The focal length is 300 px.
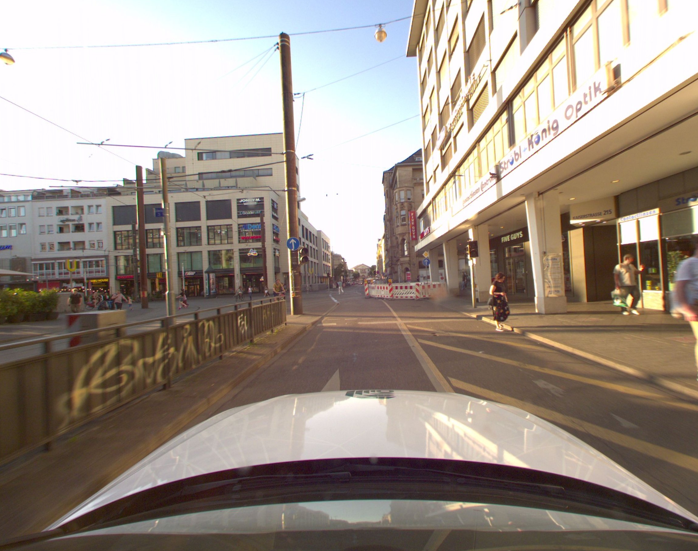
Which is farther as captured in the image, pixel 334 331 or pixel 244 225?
pixel 244 225

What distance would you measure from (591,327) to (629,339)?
134cm

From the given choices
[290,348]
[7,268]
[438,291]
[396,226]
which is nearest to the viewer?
[290,348]

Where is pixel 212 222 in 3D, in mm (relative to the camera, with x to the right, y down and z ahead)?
(-23734, -9059, 53383)

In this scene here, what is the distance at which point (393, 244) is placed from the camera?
62.5 meters

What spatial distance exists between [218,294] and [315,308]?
47.3 metres

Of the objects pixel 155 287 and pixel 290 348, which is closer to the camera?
pixel 290 348

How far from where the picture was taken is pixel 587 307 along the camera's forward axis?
1037 cm

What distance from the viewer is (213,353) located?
5304 mm

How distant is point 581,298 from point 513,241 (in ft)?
21.9

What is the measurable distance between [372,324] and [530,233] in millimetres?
6377

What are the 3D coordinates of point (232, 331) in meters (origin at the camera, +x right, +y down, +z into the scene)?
(-2.31, 1.10, 6.02)

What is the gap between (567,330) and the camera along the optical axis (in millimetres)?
6930

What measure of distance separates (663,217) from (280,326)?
41.3ft

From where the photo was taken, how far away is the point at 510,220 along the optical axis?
48.2ft

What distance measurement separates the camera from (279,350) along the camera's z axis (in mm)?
6709

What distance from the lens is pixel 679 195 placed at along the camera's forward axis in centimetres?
822

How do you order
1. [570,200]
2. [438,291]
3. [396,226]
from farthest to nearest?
[396,226] > [438,291] > [570,200]

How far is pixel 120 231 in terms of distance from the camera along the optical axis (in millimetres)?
54787

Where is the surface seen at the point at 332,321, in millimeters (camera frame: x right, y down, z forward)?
(-628, 1701, 11131)

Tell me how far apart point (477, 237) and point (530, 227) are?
5.66 metres

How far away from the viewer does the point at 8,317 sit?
15977 millimetres

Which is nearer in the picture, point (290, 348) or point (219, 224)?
point (290, 348)
